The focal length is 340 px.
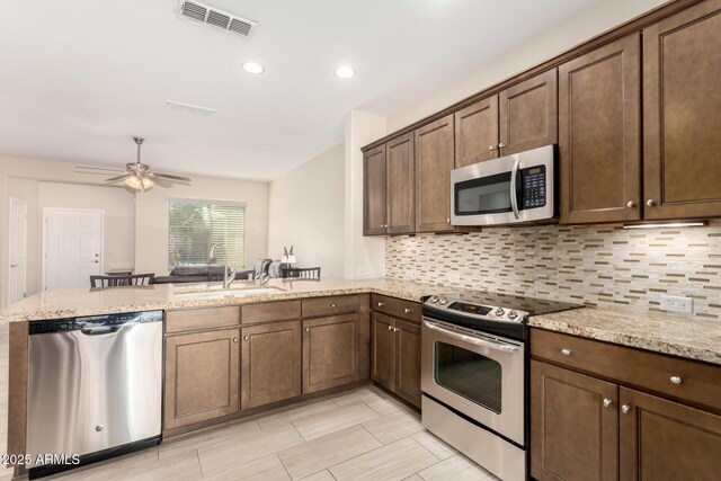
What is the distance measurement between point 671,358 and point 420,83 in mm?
2588

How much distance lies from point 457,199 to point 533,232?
1.83ft

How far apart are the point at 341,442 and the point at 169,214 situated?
6671mm

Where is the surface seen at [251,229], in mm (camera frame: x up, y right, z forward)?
(268, -2588, 8031)

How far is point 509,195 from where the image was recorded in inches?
81.6

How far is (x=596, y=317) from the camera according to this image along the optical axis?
1.70 m

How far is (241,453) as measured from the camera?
6.80 ft

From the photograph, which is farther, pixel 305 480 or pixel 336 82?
pixel 336 82

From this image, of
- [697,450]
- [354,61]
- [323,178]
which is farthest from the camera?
[323,178]

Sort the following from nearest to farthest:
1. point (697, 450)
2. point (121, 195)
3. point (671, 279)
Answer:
point (697, 450), point (671, 279), point (121, 195)

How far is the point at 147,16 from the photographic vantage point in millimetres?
2109

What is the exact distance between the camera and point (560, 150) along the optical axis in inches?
74.2

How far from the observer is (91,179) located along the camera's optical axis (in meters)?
6.26

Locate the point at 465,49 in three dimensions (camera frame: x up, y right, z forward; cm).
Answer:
(139, 77, 245)

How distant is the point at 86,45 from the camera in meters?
2.43

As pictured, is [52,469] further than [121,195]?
No

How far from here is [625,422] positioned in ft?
4.45

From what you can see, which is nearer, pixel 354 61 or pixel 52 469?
pixel 52 469

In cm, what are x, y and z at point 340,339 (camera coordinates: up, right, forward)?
(-82, -16, 281)

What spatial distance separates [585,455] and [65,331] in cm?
268

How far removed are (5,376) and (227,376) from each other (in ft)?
8.53

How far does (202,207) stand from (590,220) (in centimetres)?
750

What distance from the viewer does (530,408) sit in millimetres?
1691
